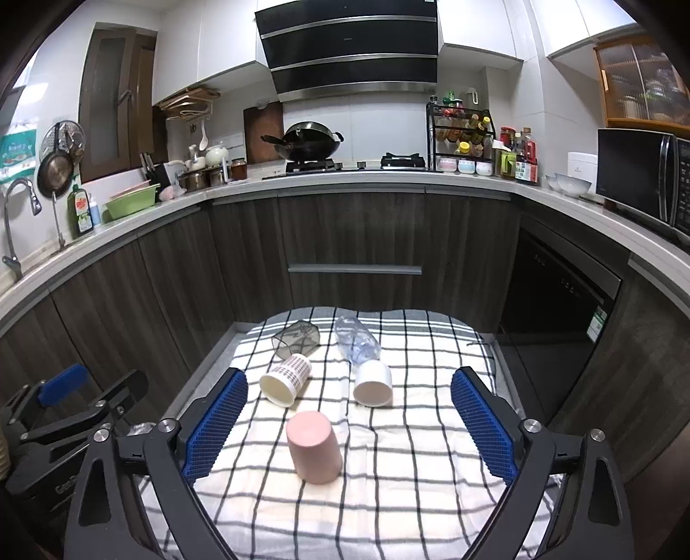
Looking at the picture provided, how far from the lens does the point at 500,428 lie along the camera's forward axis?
6.8 cm

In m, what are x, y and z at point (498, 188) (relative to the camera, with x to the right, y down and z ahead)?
(0.576, -0.416, 0.845)

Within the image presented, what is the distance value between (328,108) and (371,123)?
0.277 metres

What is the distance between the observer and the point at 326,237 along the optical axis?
1.091 metres

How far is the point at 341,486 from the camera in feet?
1.018

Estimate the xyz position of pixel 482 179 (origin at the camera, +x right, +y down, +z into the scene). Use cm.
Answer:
(50.2, -43.9, 84.3)

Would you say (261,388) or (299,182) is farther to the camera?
(299,182)

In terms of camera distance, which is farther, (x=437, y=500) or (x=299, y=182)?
(x=299, y=182)

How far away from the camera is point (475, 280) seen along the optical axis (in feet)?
3.514

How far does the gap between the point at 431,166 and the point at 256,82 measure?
121.1 centimetres

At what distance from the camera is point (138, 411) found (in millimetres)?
678

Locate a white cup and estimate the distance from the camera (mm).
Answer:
(373, 382), 419 mm

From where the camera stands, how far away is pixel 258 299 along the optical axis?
4.293 feet

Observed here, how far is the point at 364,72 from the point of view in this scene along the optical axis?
1.036m

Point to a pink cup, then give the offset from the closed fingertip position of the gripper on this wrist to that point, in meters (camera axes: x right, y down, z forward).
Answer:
(314, 448), offset (-0.043, 0.145, 0.148)

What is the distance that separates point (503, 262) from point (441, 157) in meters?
0.586

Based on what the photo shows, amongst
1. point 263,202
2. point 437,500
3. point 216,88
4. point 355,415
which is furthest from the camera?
point 216,88

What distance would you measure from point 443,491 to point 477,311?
3.249ft

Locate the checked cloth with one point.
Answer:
(423, 452)

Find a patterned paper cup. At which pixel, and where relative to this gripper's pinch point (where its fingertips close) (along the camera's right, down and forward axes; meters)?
[286, 379], offset (-0.109, 0.107, 0.302)

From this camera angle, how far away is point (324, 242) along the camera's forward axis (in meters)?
1.103

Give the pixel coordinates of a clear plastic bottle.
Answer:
[357, 340]

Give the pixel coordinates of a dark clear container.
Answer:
(296,339)
